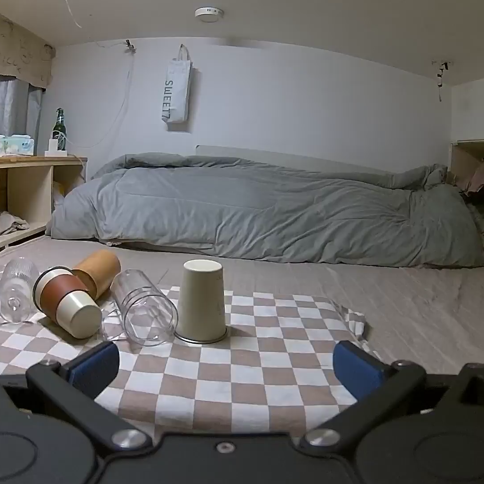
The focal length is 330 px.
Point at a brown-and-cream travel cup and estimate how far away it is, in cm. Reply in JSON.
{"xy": [66, 304], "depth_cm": 41.1}
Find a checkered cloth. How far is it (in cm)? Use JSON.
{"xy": [244, 380], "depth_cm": 37.5}
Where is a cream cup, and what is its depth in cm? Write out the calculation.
Location: (202, 302)
Opposite edges: (178, 301), (224, 301)
Size in the image = 224 - 178 = 46 px
Actual size ≈ 6.6 cm
Distance from the camera = focal length · actual size / size in the image = 330 · 6.6 / 46 = 47.3 cm
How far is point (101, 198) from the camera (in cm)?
118.5
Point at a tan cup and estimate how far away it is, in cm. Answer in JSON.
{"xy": [97, 271], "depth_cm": 53.7}
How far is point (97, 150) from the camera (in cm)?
150.8
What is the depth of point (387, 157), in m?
1.504
